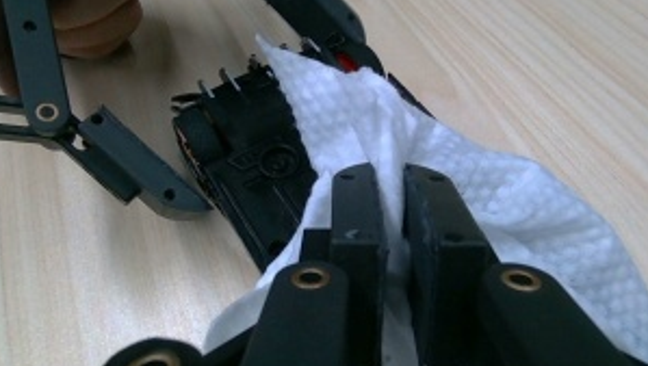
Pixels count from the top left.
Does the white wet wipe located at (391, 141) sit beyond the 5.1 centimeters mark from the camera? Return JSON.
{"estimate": true}
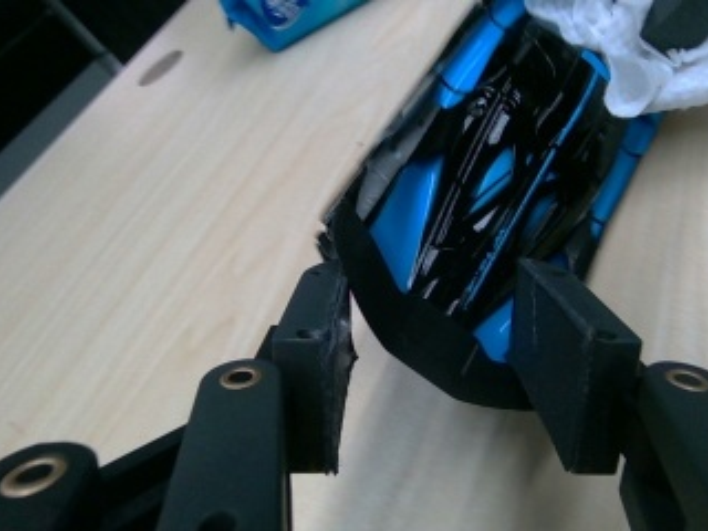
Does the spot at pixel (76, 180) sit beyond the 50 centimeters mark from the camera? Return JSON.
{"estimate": false}
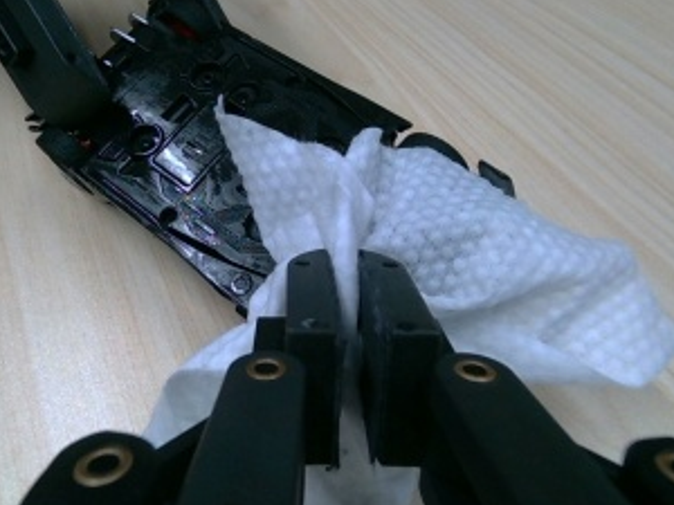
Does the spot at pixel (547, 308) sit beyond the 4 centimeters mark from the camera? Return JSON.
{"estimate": true}
